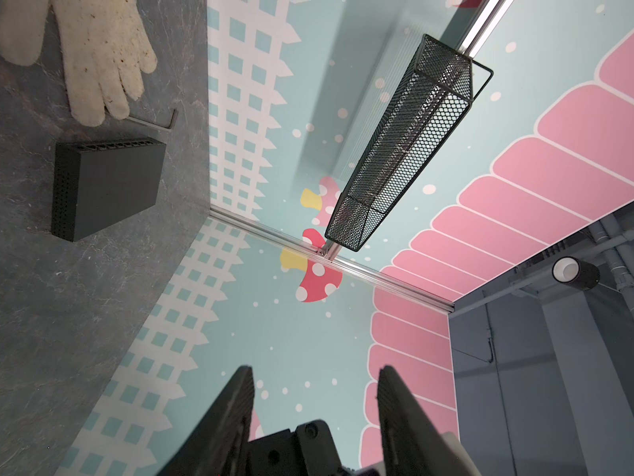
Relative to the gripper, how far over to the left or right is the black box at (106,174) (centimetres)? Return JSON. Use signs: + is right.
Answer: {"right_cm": -24.2}
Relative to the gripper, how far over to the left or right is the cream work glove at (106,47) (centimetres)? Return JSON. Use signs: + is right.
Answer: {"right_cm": -21.3}
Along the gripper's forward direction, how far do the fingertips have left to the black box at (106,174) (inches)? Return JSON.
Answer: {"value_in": 9.9}
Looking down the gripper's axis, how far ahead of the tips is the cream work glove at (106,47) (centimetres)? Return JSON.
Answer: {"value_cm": 26.9}
